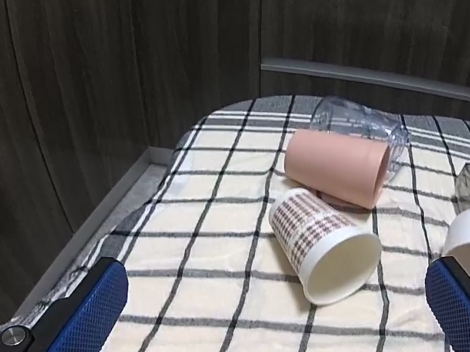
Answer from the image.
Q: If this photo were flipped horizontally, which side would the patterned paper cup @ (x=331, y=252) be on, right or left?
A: left
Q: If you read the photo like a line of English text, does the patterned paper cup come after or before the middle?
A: after
